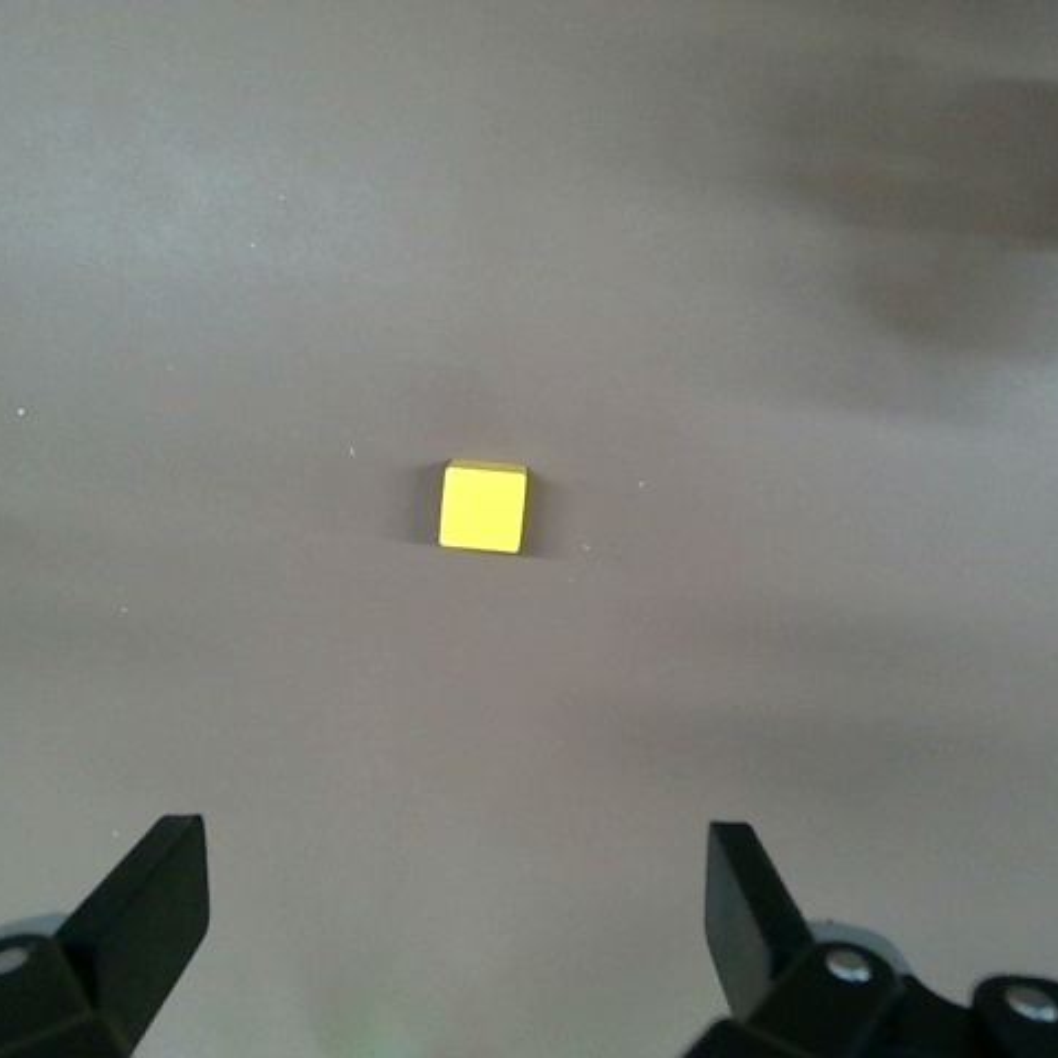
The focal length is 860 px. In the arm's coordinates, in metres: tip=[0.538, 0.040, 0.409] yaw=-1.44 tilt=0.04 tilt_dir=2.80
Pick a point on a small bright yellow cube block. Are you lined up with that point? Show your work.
Small bright yellow cube block: at (483, 494)
Going straight down, the gripper lands at: (509, 537)
Error right in the picture ≈ -0.016 m
Error up in the picture ≈ 0.026 m
Picture right, in the arm's axes = (cos(yaw), sin(yaw)) = (cos(-1.44), sin(-1.44)) = (0.130, -0.991)
Picture up, in the arm's axes = (-sin(yaw), cos(yaw)) = (0.991, 0.130)
Move = error right × picture right + error up × picture up = -0.016 × (0.130, -0.991) + 0.026 × (0.991, 0.130) = (0.024, 0.019) m
Goal = tip + move = (0.538, 0.040) + (0.024, 0.019) = (0.562, 0.059) m
Length of the move = √(0.024² + 0.019²) = 0.031 m
Lined up (within 0.02 m)? 0.031 ≥ 0.02, so no
